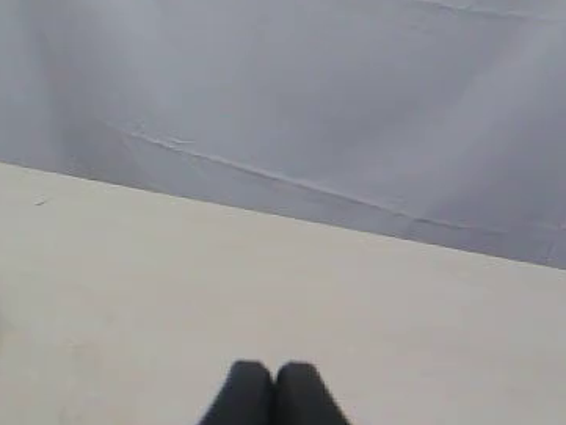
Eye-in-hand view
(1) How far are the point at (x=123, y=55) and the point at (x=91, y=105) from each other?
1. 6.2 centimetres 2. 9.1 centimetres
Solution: 2. 9.1 centimetres
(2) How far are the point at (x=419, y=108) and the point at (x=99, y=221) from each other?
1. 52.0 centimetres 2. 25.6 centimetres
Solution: 1. 52.0 centimetres
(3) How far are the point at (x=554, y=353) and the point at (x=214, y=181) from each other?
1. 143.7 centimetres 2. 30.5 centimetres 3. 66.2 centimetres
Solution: 3. 66.2 centimetres
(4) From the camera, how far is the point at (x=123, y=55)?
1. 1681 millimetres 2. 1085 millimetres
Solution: 2. 1085 millimetres
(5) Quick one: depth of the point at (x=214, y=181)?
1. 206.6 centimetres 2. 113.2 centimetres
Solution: 2. 113.2 centimetres
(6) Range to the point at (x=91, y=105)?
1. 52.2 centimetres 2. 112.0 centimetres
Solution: 2. 112.0 centimetres
